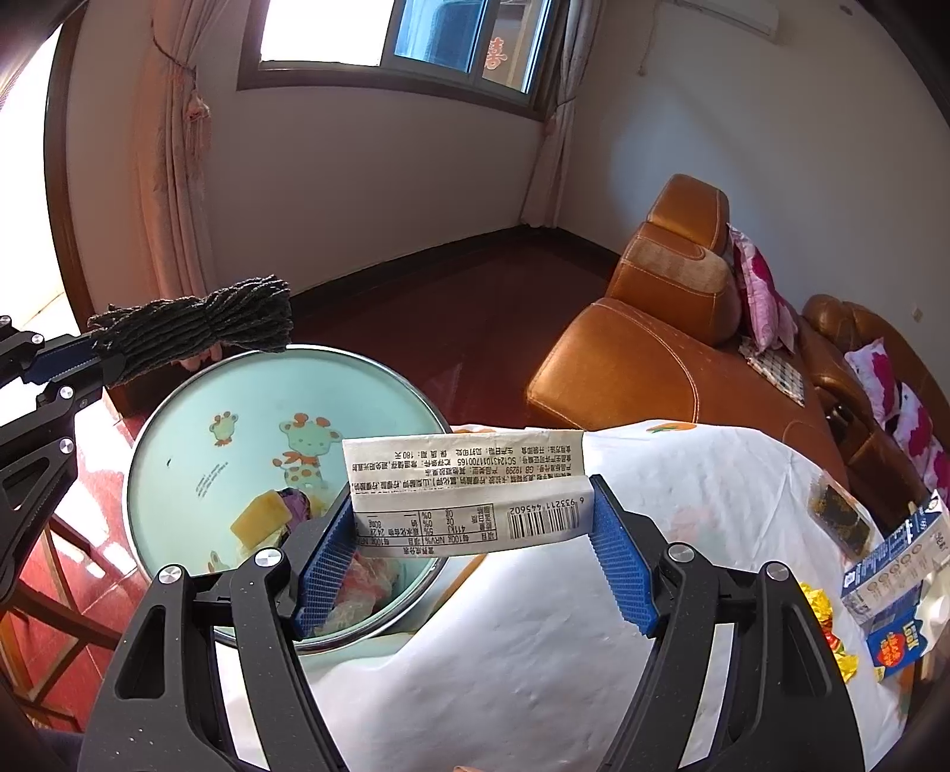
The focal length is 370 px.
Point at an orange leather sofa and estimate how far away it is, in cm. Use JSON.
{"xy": [665, 345], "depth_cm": 83.4}
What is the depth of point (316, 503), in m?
0.321
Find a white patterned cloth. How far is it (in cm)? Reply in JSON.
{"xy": [535, 654], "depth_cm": 12.6}
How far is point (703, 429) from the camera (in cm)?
27.5
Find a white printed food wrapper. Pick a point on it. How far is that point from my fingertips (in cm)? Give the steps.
Where the fingertips would meet: pixel (472, 491), depth ≈ 12.9 cm
White printed food wrapper: pixel (469, 493), depth ≈ 9.9 cm
Ahead = object depth - fingertip depth = 9.9 - 12.9 = -3.0 cm
Right of the fingertips ≈ -0.1 cm
Down from the fingertips ≈ -0.8 cm
Straight-line distance = √(ahead² + right² + down²) = √((-3.0)² + (-0.1)² + (-0.8)²) = 3.1 cm
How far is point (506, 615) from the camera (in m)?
0.138
